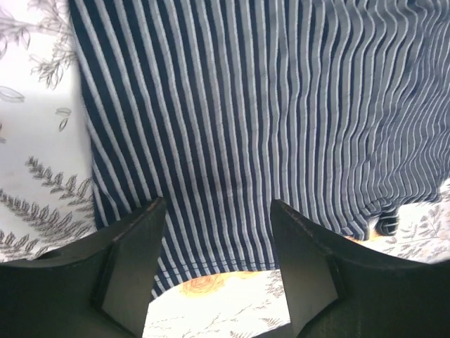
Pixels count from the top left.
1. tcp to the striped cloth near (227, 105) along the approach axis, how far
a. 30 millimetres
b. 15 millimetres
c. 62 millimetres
a. 30 millimetres
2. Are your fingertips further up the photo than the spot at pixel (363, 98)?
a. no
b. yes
a. no
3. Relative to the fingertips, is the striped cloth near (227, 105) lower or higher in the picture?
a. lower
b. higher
b. higher
